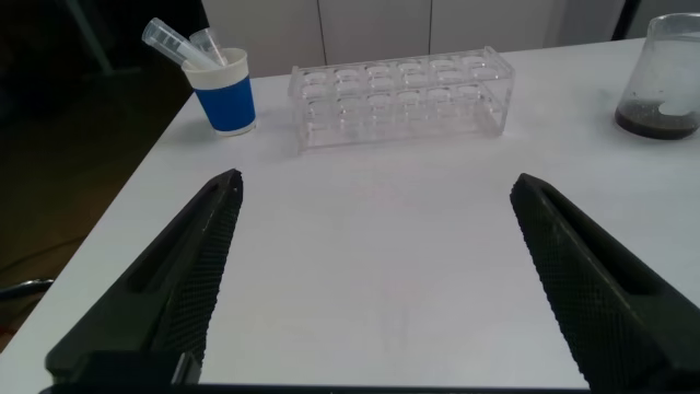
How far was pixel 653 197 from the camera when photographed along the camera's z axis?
1.019 feet

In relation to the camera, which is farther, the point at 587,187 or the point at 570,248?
the point at 587,187

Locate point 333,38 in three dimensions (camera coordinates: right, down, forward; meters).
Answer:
(-0.040, -0.592, 1.330)

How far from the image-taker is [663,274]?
25.3cm

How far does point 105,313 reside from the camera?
0.068 meters

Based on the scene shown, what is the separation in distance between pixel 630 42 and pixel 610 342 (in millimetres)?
695

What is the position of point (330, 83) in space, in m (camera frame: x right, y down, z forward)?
(-0.014, -0.126, 0.396)

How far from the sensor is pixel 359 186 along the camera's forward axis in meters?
0.360

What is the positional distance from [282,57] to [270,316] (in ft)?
3.823

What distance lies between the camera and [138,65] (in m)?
3.095

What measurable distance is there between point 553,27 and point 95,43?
134.32 inches

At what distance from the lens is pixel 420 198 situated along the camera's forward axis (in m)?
0.338

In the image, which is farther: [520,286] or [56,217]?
[56,217]

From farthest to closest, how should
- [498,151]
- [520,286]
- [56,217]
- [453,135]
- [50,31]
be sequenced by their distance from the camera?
[50,31] → [56,217] → [453,135] → [498,151] → [520,286]

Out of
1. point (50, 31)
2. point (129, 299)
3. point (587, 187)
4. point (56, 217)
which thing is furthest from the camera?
point (50, 31)

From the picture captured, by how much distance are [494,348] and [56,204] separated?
2.144 meters

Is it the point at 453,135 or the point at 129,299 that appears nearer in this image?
the point at 129,299

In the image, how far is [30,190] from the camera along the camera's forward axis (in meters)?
1.851

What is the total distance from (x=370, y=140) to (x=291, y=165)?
9.7cm

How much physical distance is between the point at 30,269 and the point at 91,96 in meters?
1.773

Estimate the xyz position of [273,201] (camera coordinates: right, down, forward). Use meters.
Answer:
(-0.070, 0.006, 0.356)

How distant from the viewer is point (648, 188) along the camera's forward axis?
319 millimetres

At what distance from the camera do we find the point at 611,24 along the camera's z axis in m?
1.158
